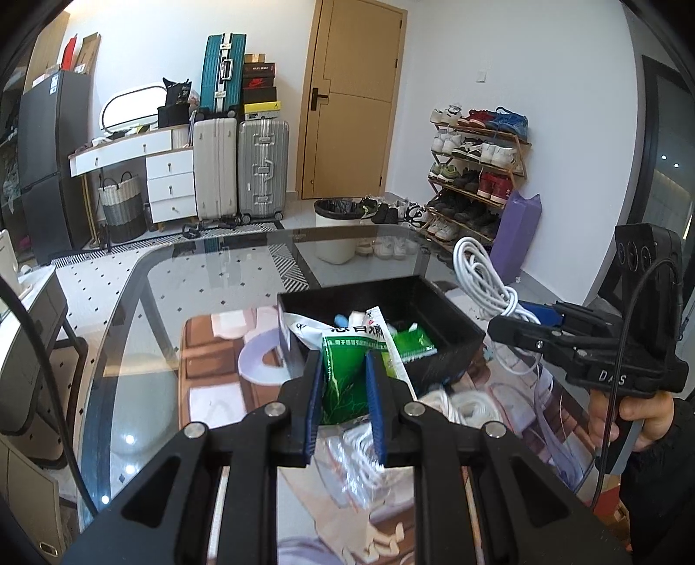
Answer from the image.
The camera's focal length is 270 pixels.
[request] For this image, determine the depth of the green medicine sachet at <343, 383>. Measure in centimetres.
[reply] 11
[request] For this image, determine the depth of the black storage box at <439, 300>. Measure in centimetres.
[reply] 28
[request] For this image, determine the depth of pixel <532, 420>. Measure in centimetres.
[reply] 22
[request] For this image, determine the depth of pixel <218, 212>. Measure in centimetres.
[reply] 161
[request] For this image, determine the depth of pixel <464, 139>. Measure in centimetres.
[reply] 139
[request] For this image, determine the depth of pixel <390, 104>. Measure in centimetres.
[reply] 214
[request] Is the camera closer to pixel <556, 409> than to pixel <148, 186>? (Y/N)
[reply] Y
